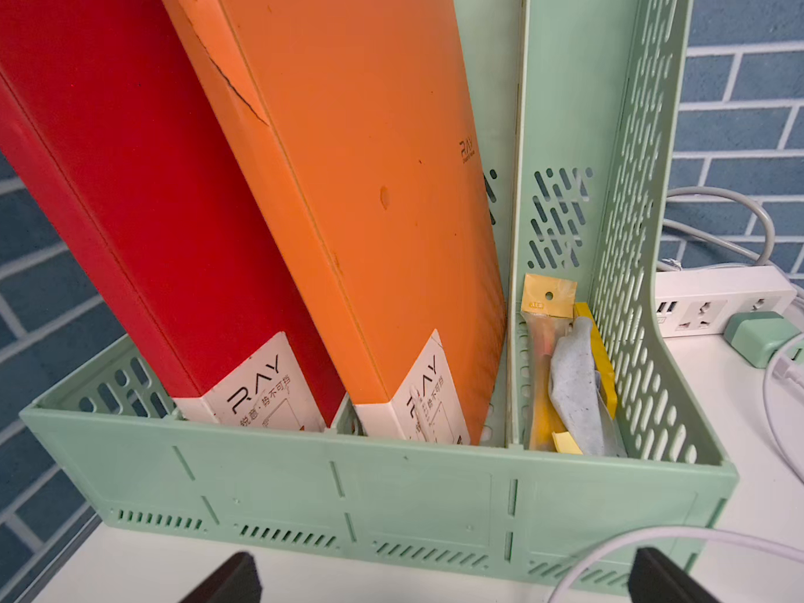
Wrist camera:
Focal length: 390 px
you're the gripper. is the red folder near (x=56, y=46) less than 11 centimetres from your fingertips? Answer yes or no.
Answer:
No
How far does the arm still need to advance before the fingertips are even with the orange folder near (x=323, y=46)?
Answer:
11.1 centimetres
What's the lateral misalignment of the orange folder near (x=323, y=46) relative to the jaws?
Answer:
4.5 centimetres to the left
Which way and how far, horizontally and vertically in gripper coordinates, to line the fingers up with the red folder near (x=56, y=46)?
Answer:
13.2 centimetres to the left, 11.0 centimetres up
